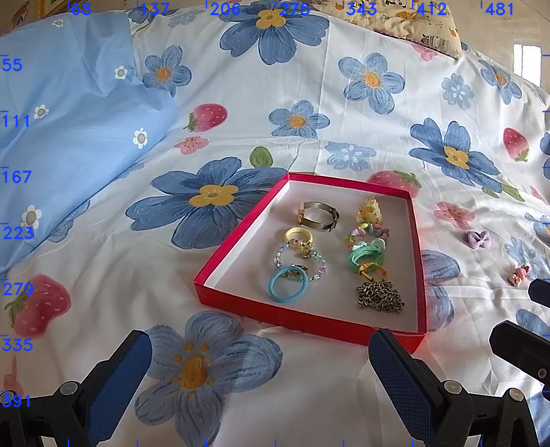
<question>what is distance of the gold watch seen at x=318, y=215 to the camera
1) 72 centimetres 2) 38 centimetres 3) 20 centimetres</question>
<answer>2</answer>
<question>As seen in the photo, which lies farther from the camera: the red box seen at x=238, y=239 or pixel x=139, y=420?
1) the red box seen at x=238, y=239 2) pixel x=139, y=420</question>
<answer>1</answer>
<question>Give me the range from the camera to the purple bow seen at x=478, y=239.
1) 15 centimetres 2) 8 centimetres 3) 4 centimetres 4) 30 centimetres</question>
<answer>4</answer>
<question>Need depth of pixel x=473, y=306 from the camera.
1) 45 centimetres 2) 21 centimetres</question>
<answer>2</answer>
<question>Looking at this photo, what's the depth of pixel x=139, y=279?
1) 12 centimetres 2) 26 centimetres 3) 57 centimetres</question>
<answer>2</answer>
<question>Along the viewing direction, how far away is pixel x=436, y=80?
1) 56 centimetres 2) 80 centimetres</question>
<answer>1</answer>
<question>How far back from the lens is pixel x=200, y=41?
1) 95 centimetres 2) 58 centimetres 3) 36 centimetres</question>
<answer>2</answer>
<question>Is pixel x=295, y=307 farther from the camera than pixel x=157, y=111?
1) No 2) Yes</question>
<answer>1</answer>
